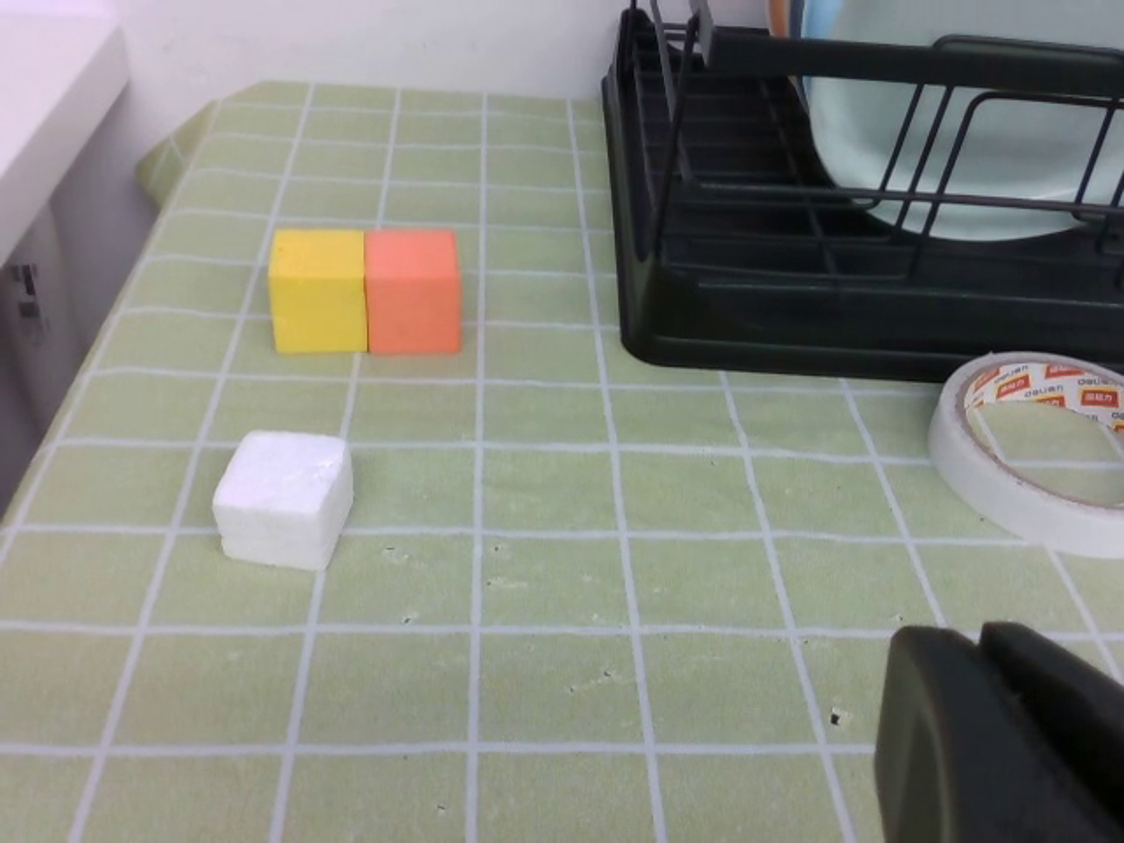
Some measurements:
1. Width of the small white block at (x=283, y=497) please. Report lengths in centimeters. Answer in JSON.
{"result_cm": 4.3}
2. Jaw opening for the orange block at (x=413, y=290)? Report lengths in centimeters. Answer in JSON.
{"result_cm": 3.7}
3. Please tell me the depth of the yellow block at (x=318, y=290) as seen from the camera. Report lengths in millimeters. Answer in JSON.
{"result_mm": 417}
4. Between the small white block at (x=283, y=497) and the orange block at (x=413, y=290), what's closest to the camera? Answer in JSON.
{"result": "small white block"}
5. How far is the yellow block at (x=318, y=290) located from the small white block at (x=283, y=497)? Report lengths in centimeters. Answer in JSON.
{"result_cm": 11.5}
